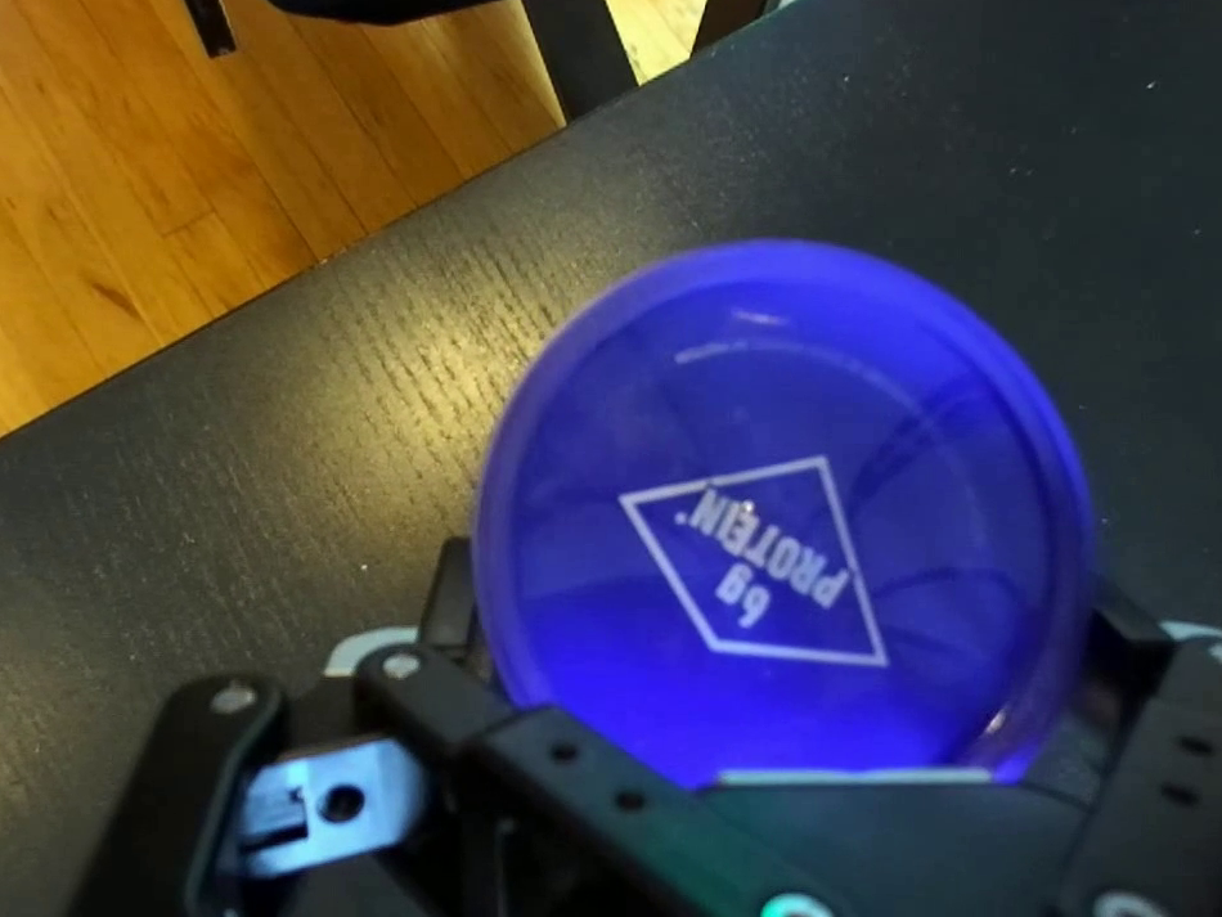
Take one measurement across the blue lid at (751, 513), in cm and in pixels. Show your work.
True size: about 9.0 cm
Edge pixels: (476, 520), (1090, 505)
Size in pixels = sqrt((1090 - 476)^2 + (520 - 505)^2) = 614 px
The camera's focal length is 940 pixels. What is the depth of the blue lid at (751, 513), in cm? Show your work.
Depth = focal length * true size / size in pixels = 940 * 9.0 / 614 = 13.8 cm
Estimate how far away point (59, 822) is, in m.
0.231
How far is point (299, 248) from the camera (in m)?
0.998
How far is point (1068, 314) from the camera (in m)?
0.281
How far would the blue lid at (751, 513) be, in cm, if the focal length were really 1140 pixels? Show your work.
Depth = focal length * true size / size in pixels = 1140 * 9.0 / 614 = 16.7 cm
